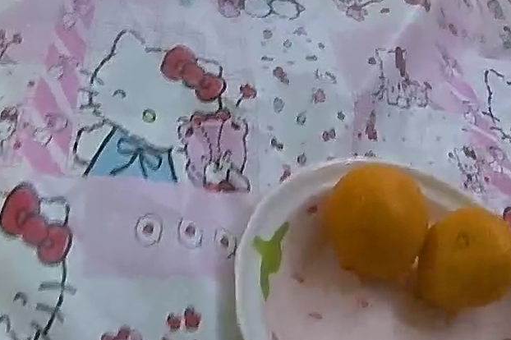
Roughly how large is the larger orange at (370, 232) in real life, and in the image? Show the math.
Real span ~ 6.4 cm
Endpoints: (357, 273), (393, 166)
Span in the image = sqrt((393 - 357)**2 + (273 - 166)**2) = 113 px
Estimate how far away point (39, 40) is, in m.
0.32
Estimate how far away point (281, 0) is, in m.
0.40
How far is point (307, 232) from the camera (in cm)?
29.4
